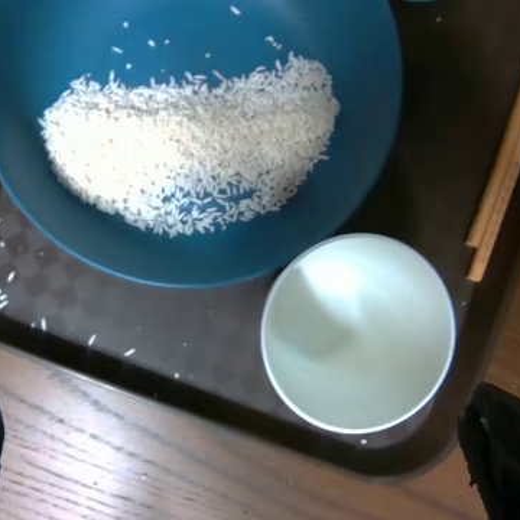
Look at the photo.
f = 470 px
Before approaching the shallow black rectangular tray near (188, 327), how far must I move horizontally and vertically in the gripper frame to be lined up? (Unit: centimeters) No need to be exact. Left by 2 centimeters and down by 7 centimeters.
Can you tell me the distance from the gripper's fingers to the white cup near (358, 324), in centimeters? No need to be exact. 18 centimeters.
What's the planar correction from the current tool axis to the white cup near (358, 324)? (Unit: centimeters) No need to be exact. Right by 7 centimeters and down by 7 centimeters.
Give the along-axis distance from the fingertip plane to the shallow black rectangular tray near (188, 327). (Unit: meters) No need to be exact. 0.15 meters.
